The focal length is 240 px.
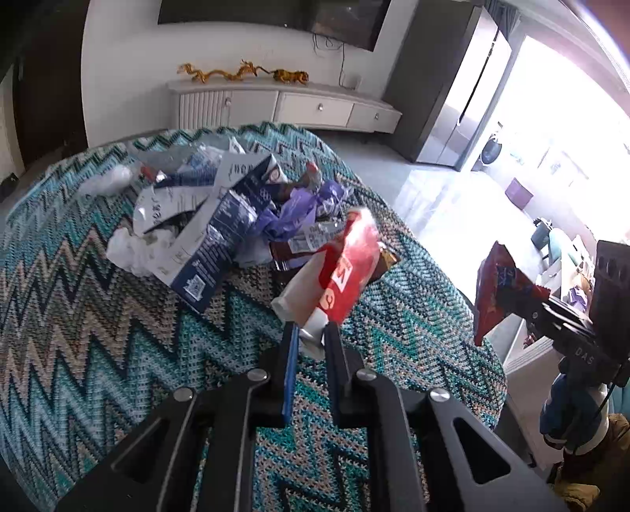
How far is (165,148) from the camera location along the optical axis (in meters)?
0.313

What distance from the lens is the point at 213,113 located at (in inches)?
42.29

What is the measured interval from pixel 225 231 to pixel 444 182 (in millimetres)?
2256

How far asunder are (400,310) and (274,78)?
1.658 metres

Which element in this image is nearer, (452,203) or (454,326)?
(454,326)

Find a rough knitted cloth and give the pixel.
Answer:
(99, 315)

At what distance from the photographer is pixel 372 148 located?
1.842 m

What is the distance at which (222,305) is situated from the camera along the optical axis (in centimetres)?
18.4

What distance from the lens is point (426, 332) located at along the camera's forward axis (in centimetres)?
21.5

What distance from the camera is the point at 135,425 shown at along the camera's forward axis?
0.104 meters

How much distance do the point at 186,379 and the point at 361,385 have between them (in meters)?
0.129

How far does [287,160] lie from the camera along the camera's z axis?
1.160 ft

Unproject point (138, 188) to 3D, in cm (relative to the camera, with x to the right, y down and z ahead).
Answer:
(-22.6, -10.1, 24.4)

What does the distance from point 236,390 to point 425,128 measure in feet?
7.274

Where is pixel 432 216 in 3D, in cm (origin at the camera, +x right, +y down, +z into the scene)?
(76.1, -31.1, 137.4)

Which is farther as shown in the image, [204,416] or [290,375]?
[290,375]

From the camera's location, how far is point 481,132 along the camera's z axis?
1904 millimetres

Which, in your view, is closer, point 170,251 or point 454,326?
point 170,251
